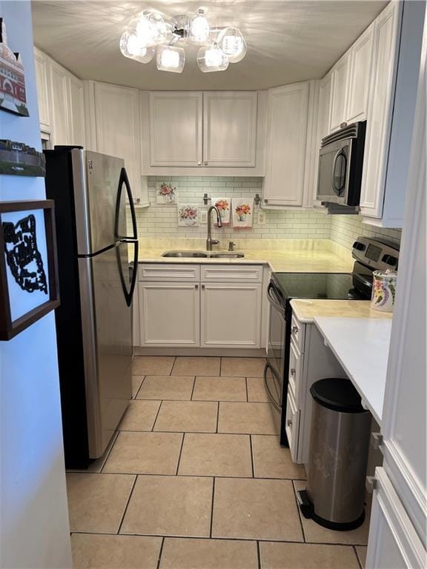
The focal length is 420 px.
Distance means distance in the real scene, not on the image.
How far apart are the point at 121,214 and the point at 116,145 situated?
1.28m

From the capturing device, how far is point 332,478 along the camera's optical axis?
1.88 meters

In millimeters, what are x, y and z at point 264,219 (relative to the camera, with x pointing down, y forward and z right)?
(-636, 4098, 498)

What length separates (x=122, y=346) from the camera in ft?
8.73

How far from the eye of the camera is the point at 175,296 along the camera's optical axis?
3650mm

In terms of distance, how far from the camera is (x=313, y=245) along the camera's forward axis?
4.09 m

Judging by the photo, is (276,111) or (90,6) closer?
(90,6)

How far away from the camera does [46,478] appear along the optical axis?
4.38 feet

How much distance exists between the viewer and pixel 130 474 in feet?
7.41

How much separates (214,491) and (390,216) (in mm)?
1633

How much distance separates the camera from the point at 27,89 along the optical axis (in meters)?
1.17

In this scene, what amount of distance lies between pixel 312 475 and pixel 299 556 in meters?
0.34

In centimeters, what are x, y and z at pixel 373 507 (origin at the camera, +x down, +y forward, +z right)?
(59, 110, 42)

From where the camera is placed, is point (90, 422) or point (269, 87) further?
point (269, 87)

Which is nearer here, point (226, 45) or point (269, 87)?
point (226, 45)

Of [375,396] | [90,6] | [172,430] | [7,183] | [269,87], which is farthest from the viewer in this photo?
[269,87]

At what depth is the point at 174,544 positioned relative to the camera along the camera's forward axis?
181 cm

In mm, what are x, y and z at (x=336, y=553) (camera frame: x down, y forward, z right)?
(1141, 1776, 524)

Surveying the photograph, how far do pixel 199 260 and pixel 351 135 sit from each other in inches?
65.8

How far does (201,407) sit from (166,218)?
197 cm

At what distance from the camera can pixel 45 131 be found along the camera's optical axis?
8.86ft

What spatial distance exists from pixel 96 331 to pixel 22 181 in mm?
1152

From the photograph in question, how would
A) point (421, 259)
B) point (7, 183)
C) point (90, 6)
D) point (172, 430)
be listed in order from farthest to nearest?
point (172, 430)
point (90, 6)
point (7, 183)
point (421, 259)
